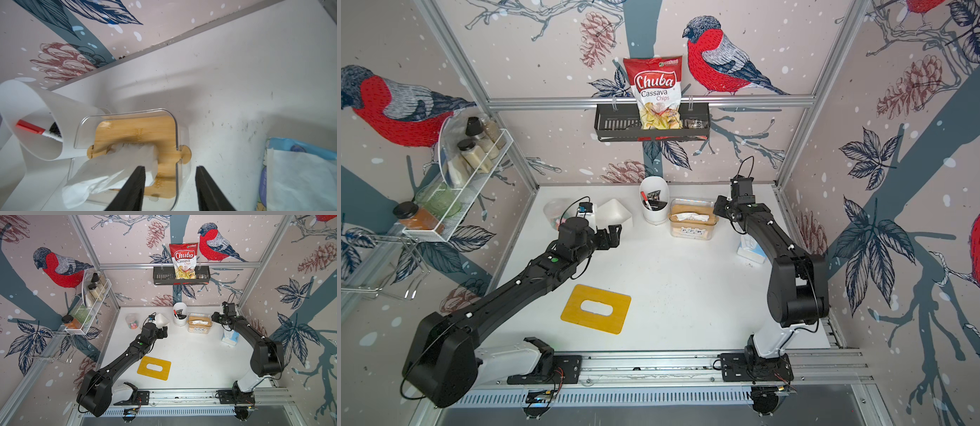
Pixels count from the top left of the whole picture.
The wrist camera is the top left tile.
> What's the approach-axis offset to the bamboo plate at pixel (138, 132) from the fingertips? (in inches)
Approximately 3.8 inches
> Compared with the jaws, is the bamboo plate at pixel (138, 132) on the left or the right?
Left
